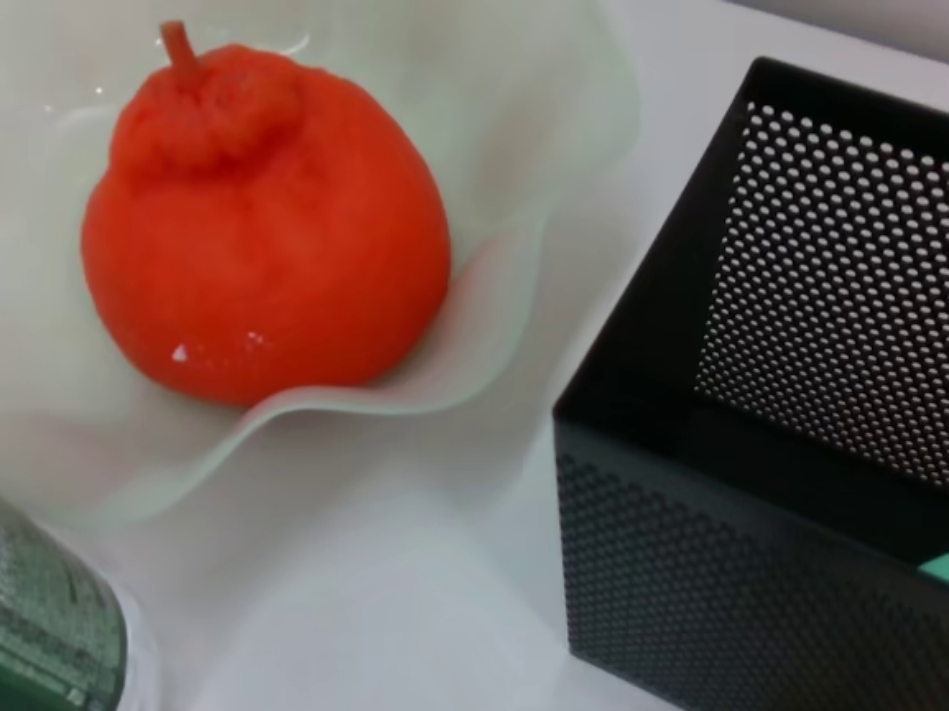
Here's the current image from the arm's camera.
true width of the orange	8.0 cm.
